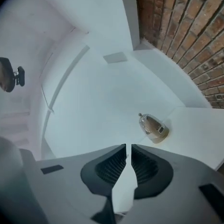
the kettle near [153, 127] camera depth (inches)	15.5
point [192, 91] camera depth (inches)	12.8
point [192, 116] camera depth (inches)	10.1
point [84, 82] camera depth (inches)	35.2
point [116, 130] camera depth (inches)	30.4
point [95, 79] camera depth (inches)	32.4
